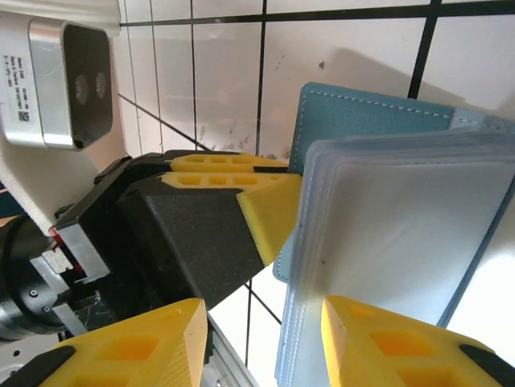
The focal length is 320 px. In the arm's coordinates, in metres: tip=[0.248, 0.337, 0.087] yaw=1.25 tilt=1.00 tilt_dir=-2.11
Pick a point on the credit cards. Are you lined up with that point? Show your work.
Credit cards: pixel (395, 241)
Spot straight below the gripper: (293, 301)
Offset right in the picture ≈ 0.016 m
Offset up in the picture ≈ 0.020 m
Picture right, in the arm's axes = (cos(yaw), sin(yaw)) = (cos(1.25), sin(1.25)) = (0.315, 0.949)
Picture up, in the arm's axes = (-sin(yaw), cos(yaw)) = (-0.949, 0.315)
Move = offset right × picture right + offset up × picture up = 0.016 × (0.315, 0.949) + 0.020 × (-0.949, 0.315) = (-0.014, 0.021) m
Goal = tip + move = (0.248, 0.337) + (-0.014, 0.021) = (0.234, 0.358) m
Distance to move = √((-0.014)² + 0.021²) = 0.025 m
Lined up (within 0.02 m)? 0.025 ≥ 0.02, so no
